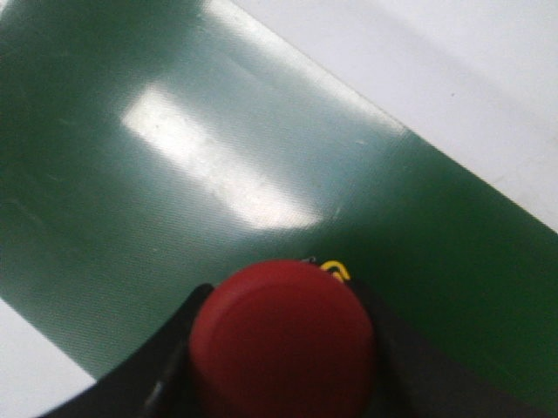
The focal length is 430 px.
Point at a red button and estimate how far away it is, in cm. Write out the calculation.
Pixel: (282, 339)
Opposite edges: (190, 339), (373, 339)
Span in pixels = 373 - 190 = 183 px
Physical span ≈ 3.7 cm
Distance from the camera = focal length × physical span / span in pixels = 430 × 3.7 / 183 = 8.7 cm
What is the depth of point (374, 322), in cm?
9.1
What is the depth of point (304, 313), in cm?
9.4
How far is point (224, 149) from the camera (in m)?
0.167
